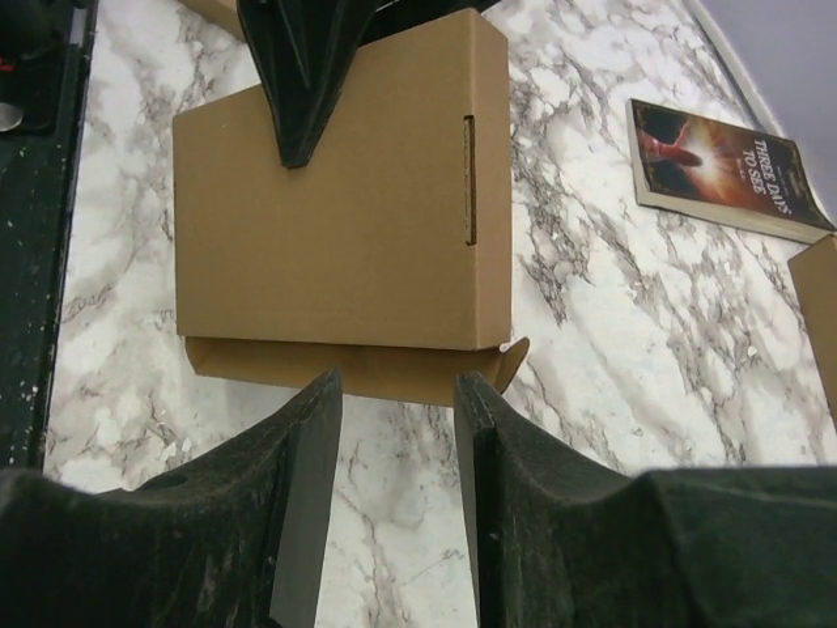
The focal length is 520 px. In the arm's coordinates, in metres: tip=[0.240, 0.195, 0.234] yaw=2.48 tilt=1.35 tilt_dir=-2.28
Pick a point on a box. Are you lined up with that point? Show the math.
Box: at (361, 261)
Going straight down, the gripper lands at: (344, 491)
Error right in the image ≈ -0.008 m (measured parallel to the ground, though from here the point appears right of the landing spot)
Error up in the image ≈ 0.075 m
Image right, in the arm's axes = (cos(yaw), sin(yaw)) = (cos(2.48), sin(2.48)) = (-0.789, 0.614)
Image up, in the arm's axes = (-sin(yaw), cos(yaw)) = (-0.614, -0.789)
Move = error right × image right + error up × image up = -0.008 × (-0.789, 0.614) + 0.075 × (-0.614, -0.789) = (-0.040, -0.064) m
New position = tip + move = (0.240, 0.195) + (-0.040, -0.064) = (0.200, 0.131) m
Distance to move = √((-0.040)² + (-0.064)²) = 0.075 m
Lined up (within 0.02 m)? 0.075 ≥ 0.02, so no
